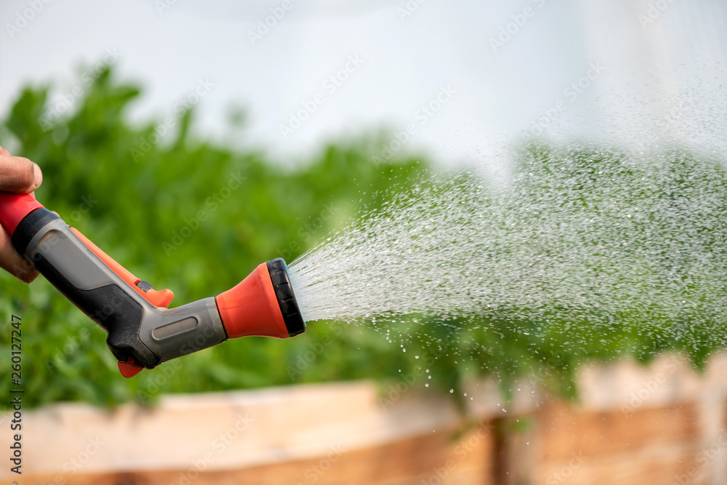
[request] From where this photo was taken, how far away is the black plastic cap at (286, 297)? Say it as you would aloud.
[reply] forty-four centimetres
[request] closest to cam between the spot at pixel (69, 389) and the hose nozzle?
[reply] the hose nozzle
[request] If I'm looking through this camera, how far away is the orange plastic lever? Say it as you would aloud.
[reply] forty-six centimetres
[request] Is the spot at pixel (57, 415) in excess of 110 centimetres from the lens?
[reply] no
